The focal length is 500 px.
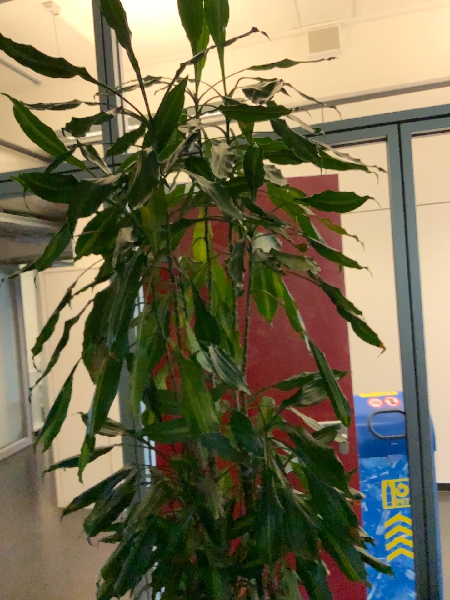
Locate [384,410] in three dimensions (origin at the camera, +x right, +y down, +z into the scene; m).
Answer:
(0.71, 0.52, 2.24)

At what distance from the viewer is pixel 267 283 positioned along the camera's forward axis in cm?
142

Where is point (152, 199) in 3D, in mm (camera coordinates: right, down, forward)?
(-147, -193, 1032)

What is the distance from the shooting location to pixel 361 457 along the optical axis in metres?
2.19

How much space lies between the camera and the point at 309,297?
2170 mm

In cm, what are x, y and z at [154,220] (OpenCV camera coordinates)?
(-14, -15, 105)

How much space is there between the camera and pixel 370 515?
7.18 ft

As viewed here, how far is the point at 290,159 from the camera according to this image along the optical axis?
1.06 meters

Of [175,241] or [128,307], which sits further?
[175,241]

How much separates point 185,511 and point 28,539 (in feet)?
9.46

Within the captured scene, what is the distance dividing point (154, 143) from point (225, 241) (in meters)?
0.43

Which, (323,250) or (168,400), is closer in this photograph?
(323,250)

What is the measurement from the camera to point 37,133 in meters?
1.00

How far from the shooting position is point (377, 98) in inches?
147

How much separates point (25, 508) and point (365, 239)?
337cm

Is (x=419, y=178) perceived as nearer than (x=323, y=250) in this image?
No

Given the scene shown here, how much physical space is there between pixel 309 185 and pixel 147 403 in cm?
123

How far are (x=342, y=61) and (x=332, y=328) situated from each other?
2.53m

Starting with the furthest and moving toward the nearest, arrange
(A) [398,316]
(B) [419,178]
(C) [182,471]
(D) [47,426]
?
(B) [419,178], (A) [398,316], (C) [182,471], (D) [47,426]

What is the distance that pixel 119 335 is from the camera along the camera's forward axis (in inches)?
35.2

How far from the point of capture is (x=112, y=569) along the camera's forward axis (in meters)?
1.09

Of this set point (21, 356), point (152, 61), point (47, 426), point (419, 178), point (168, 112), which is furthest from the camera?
point (152, 61)

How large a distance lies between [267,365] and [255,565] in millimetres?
1159
